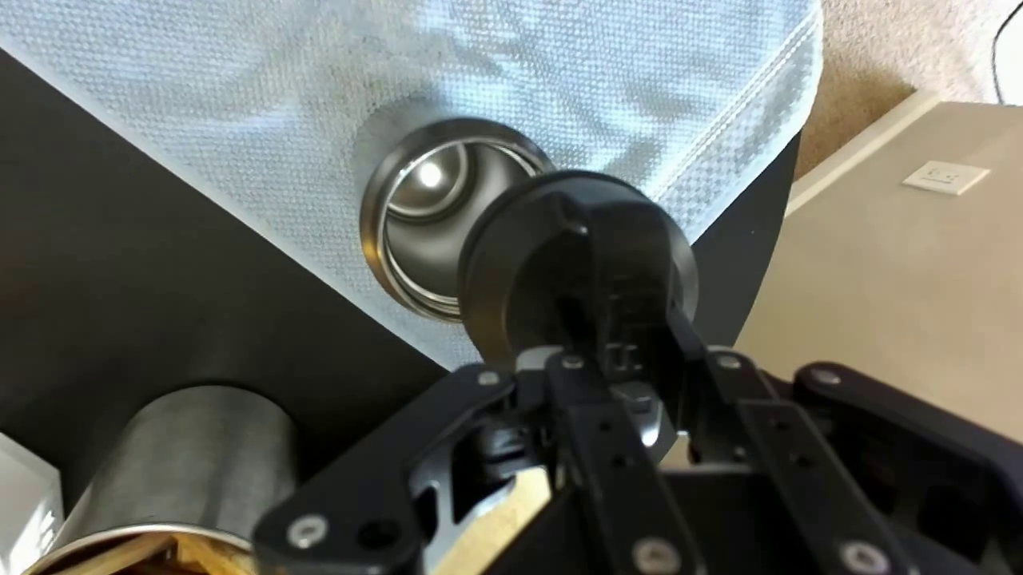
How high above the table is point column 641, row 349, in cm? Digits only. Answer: 29.8
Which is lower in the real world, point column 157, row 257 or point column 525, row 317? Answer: point column 157, row 257
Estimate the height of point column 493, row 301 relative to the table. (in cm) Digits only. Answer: 26.3
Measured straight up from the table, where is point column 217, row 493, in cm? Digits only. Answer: 11.1
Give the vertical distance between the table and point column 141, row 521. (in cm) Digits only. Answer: 14.3
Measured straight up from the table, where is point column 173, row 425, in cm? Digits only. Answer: 4.9
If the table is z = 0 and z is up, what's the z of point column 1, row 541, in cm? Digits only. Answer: 10.0
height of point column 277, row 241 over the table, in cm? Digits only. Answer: 0.0
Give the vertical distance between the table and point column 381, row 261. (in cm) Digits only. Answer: 20.4
